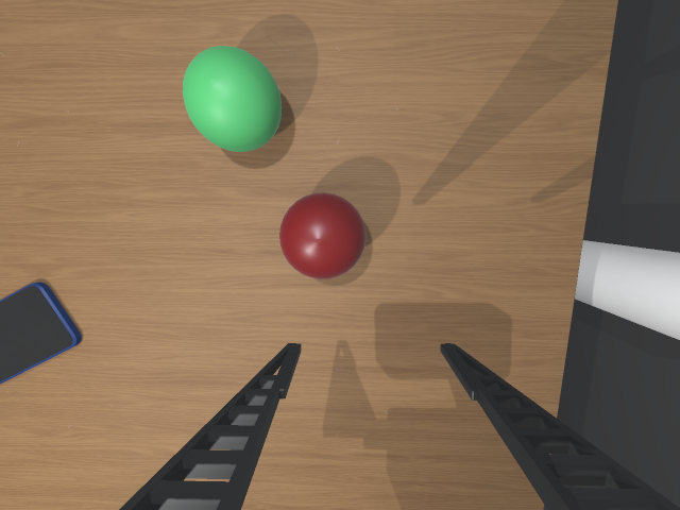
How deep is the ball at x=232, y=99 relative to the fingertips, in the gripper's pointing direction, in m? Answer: Approximately 0.053 m.
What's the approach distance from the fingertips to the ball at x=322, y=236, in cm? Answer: Approximately 5.1 cm.
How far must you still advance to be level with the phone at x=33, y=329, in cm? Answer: Approximately 10.9 cm.
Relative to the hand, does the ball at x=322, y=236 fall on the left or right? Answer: Left.
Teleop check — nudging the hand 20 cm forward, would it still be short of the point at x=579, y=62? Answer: No.
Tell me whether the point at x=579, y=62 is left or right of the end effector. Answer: Right.
